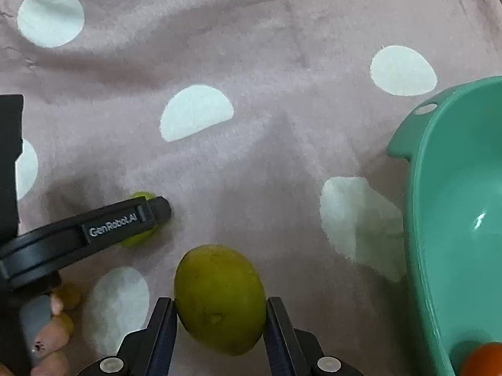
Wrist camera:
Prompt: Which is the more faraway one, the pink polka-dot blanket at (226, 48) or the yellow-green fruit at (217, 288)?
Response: pink polka-dot blanket

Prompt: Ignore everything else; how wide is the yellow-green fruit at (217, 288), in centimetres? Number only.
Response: 3.2

